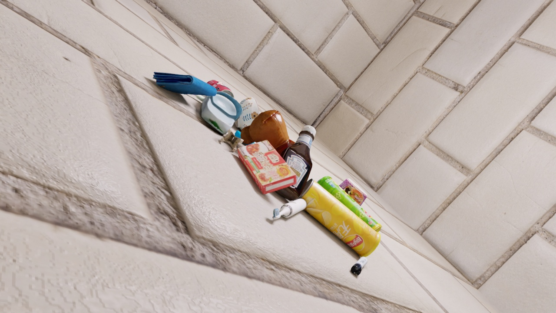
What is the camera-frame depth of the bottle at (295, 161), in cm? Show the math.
Edge pixels: (303, 127), (292, 200)
Actual span parallel to the image plane ≈ 17.0 cm
Span in the image = sqrt((303 - 292)^2 + (200 - 127)^2) = 74 px
Focal length ≈ 400 px
Distance from the camera = focal length * actual span / span in the image = 400 * 17.0 / 74 = 91.9 cm
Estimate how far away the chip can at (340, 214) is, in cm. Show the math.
Edge pixels: (304, 191), (375, 249)
Actual span parallel to the image plane ≈ 21.6 cm
Span in the image = sqrt((375 - 304)^2 + (249 - 191)^2) = 92 px
Distance from the camera = focal length * actual span / span in the image = 400 * 21.6 / 92 = 93.9 cm
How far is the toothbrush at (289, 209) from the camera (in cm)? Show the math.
Edge pixels: (272, 218), (305, 201)
Actual span parallel to the image plane ≈ 7.3 cm
Span in the image = sqrt((305 - 272)^2 + (218 - 201)^2) = 37 px
Distance from the camera = focal length * actual span / span in the image = 400 * 7.3 / 37 = 78.9 cm
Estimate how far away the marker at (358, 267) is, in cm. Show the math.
Edge pixels: (364, 256), (353, 274)
Actual span parallel to the image plane ≈ 4.4 cm
Span in the image = sqrt((364 - 353)^2 + (274 - 256)^2) = 21 px
Distance from the camera = focal length * actual span / span in the image = 400 * 4.4 / 21 = 83.8 cm
